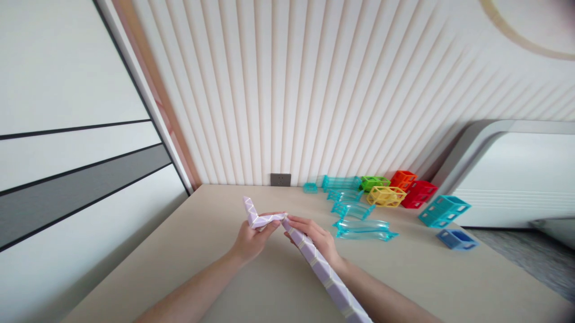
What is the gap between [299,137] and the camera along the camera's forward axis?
1.640ft

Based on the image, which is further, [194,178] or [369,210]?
[194,178]

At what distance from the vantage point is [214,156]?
55.7 cm

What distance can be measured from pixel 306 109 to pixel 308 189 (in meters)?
0.41

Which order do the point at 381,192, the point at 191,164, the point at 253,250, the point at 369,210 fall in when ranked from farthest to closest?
the point at 191,164
the point at 381,192
the point at 369,210
the point at 253,250

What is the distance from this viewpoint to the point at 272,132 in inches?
19.19

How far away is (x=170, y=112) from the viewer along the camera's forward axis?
0.45m

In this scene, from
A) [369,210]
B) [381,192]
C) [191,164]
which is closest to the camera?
[369,210]

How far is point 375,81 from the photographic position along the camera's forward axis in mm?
385

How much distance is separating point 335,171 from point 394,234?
300 millimetres

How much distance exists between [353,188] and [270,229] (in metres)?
0.47

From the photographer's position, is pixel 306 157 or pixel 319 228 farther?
pixel 306 157

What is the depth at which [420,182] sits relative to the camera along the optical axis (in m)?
0.50

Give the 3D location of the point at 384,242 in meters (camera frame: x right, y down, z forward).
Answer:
(0.285, 0.322, 0.394)

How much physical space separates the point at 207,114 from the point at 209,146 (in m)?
0.15

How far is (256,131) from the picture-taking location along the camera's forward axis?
48.6 cm

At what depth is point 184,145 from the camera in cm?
53.0

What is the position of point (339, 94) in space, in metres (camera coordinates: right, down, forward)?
(0.164, -0.242, 0.408)

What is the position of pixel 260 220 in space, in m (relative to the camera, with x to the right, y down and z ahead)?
(-0.048, 0.172, 0.286)

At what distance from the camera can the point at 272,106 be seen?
1.424 feet

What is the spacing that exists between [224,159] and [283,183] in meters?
0.28

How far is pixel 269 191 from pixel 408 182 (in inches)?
22.15

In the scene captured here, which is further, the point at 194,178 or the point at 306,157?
the point at 194,178
